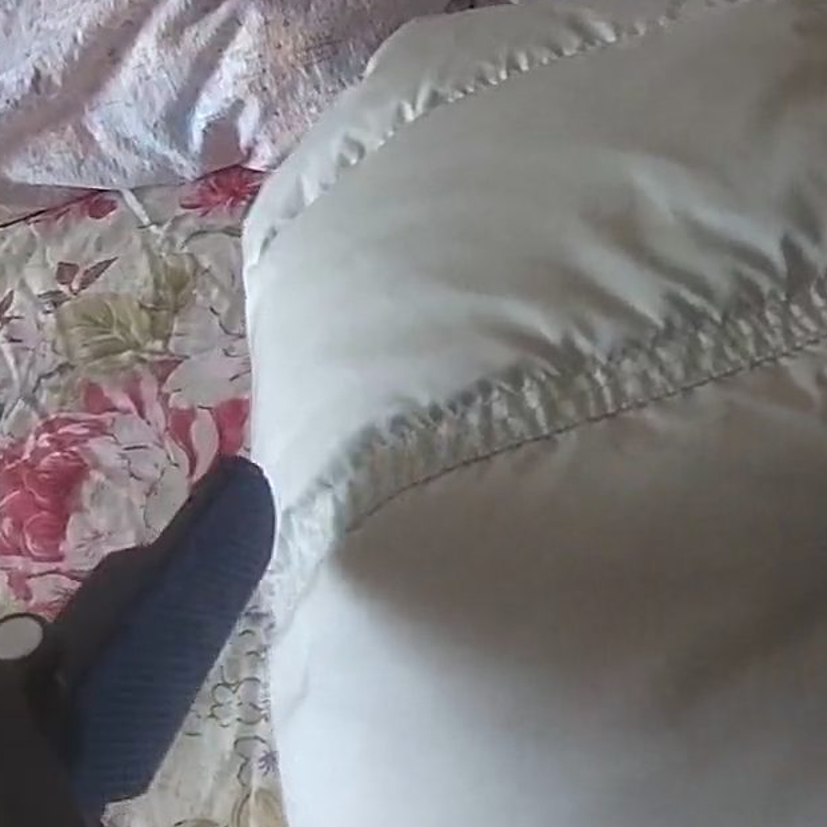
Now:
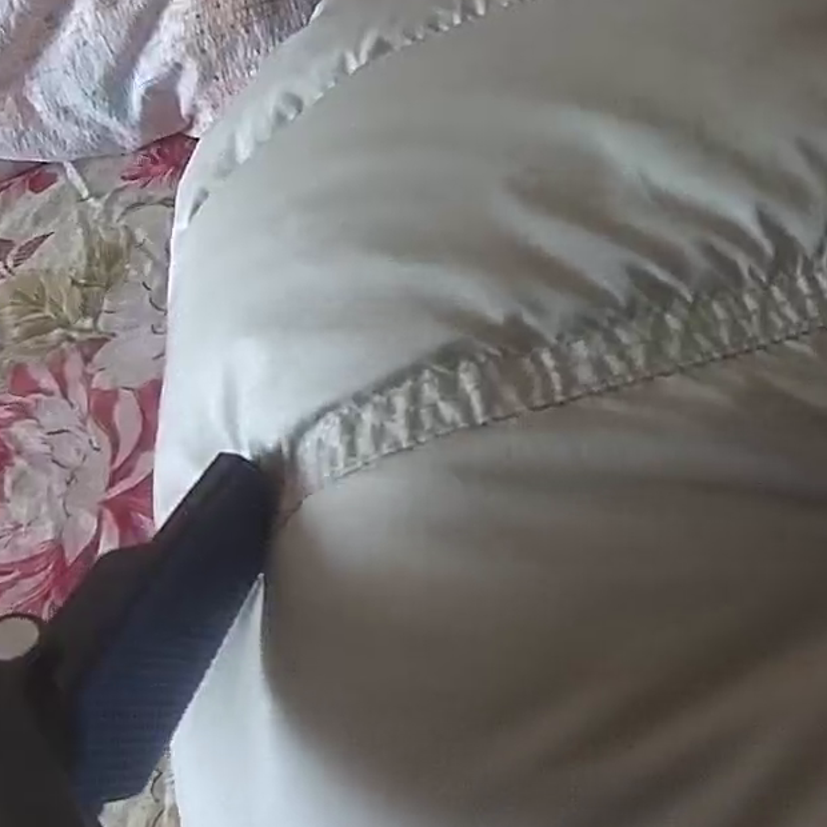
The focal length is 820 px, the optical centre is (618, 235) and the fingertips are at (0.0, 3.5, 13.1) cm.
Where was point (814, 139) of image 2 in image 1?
[824, 172]
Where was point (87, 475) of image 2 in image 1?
[166, 488]
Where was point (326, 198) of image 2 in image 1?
[393, 236]
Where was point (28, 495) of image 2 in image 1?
[107, 506]
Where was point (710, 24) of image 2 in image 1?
[728, 74]
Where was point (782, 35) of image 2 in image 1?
[793, 82]
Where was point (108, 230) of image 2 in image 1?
[172, 256]
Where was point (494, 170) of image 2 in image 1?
[542, 207]
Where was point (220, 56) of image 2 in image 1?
[281, 94]
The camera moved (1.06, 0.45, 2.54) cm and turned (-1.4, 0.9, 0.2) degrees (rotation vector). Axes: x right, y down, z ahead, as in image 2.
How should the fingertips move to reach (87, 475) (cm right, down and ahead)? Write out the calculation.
In image 1: (166, 488)
Lens distortion: too large to triangulate
Estimated depth ≈ 20.3 cm
Right of the camera ≈ -16.1 cm
Down from the camera ≈ 7.3 cm
From the fingertips = (right, down, depth) - fingertips = (-16.1, 7.3, 20.3) - (0.0, 3.5, 13.1) = (-16.1, 3.8, 7.2) cm
Would closing now pinch that exact spot? no
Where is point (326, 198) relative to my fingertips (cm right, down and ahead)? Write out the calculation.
In image 1: (393, 236)
Lens distortion: too large to triangulate
Estimated depth ≈ 12.2 cm
Right of the camera ≈ -4.6 cm
Down from the camera ≈ -0.6 cm
From the fingertips = (right, down, depth) - fingertips = (-4.6, -0.6, 12.2) - (0.0, 3.5, 13.1) = (-4.6, -4.1, -0.9) cm
Would closing now pinch that exact spot? no
